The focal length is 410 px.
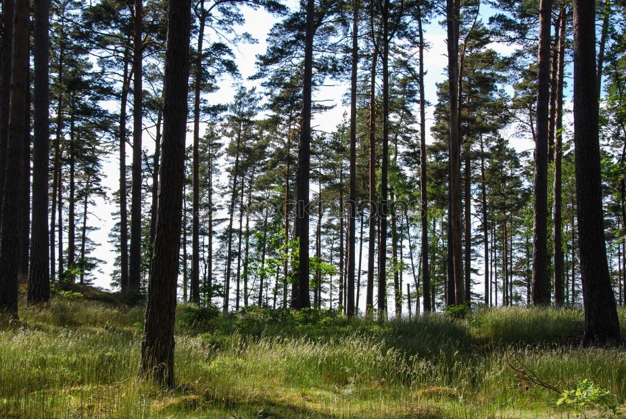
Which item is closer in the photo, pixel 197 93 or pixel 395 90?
pixel 197 93

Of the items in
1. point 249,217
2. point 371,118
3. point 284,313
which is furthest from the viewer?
point 249,217

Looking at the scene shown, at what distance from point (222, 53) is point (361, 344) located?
1412 centimetres

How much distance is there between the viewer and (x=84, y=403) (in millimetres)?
4181

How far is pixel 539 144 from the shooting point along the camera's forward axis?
11.8 metres

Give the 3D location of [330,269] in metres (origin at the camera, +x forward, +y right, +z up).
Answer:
(15.58, 0.65, -2.28)

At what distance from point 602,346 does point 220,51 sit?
52.9ft

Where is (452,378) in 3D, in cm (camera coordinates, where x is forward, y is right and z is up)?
(644, 219, -264)

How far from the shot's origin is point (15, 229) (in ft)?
29.2

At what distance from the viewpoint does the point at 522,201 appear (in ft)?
90.0

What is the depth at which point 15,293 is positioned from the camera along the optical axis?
8.90 metres

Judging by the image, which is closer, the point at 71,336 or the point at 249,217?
the point at 71,336

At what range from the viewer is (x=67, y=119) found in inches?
745

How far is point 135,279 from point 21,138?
841 centimetres

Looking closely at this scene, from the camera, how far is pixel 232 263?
39.5m

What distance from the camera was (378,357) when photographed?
6.83 meters

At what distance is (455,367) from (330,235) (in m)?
29.9

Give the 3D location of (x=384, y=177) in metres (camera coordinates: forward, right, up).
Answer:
(15.90, 2.75, 1.25)

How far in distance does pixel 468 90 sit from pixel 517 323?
16.3 metres

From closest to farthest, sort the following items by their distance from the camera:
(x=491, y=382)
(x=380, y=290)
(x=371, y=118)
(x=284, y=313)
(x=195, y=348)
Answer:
(x=491, y=382)
(x=195, y=348)
(x=284, y=313)
(x=380, y=290)
(x=371, y=118)

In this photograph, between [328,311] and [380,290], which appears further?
[380,290]

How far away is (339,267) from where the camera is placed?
3341 centimetres

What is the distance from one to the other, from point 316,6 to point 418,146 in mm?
11584
